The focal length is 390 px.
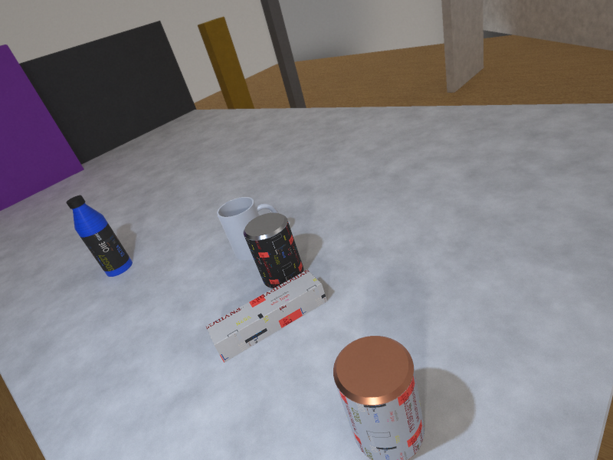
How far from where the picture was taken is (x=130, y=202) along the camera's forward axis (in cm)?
116.4

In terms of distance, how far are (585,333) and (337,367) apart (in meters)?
0.30

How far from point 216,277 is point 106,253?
0.833 feet

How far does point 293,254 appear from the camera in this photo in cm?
63.1

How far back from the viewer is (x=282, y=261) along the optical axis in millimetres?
620

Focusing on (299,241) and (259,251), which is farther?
(299,241)

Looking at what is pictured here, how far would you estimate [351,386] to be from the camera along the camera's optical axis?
344 millimetres

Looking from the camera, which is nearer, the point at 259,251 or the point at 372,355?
the point at 372,355

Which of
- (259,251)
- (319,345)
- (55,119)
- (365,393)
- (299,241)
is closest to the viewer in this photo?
(365,393)

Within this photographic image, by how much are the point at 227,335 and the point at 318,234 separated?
0.29 m

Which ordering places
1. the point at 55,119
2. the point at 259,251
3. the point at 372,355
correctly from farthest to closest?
1. the point at 55,119
2. the point at 259,251
3. the point at 372,355

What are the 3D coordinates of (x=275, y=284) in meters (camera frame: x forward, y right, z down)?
(0.644, -0.051, 0.091)

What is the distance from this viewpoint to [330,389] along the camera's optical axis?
0.47 m

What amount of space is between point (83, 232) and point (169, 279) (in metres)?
0.19

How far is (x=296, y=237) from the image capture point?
0.77 metres

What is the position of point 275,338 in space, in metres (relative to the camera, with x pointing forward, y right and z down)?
(0.563, -0.045, 0.157)

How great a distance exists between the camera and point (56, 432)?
525 mm

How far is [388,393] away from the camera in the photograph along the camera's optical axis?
329mm

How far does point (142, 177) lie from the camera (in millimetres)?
1328

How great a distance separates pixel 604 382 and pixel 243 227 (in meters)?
0.55

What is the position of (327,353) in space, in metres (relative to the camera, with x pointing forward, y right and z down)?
(0.518, 0.028, 0.164)

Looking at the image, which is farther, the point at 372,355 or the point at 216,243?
the point at 216,243

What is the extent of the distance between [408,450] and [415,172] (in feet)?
2.02
